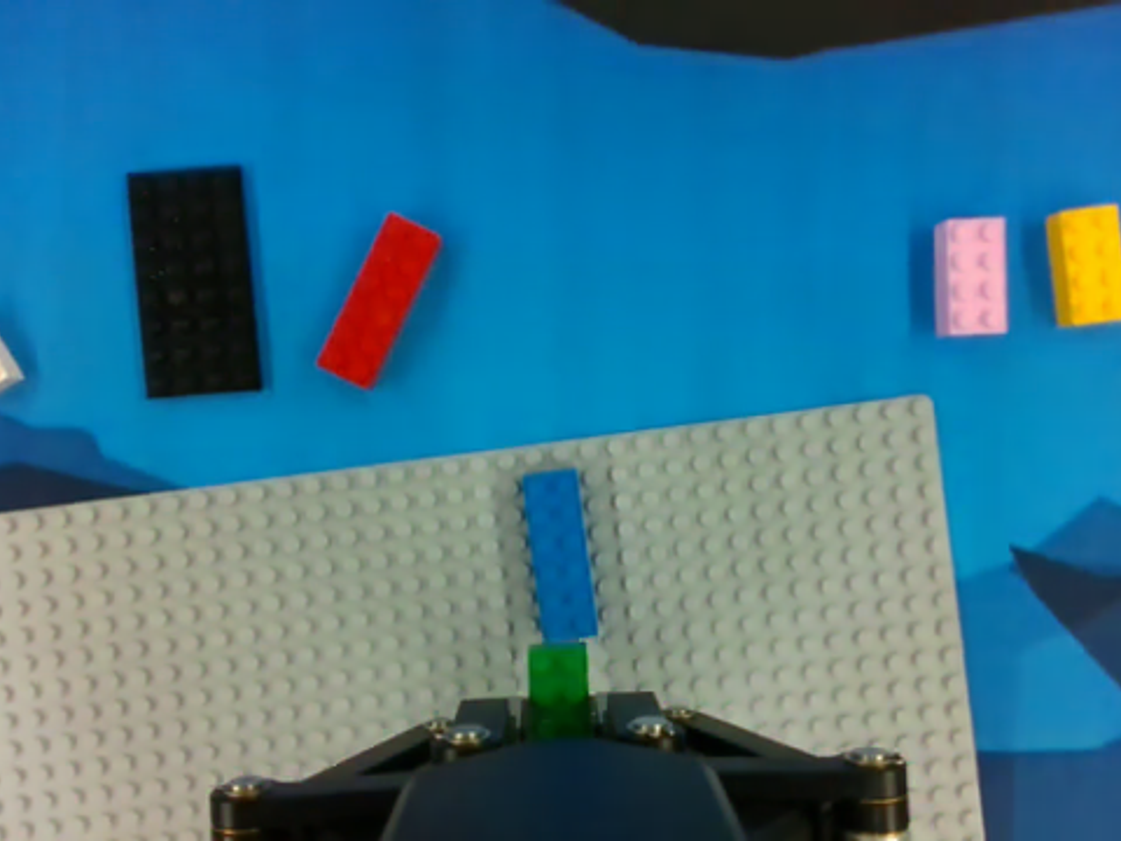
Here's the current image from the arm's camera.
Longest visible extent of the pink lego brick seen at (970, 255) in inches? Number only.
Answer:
1.2
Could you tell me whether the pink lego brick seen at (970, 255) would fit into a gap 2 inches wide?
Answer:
Yes.
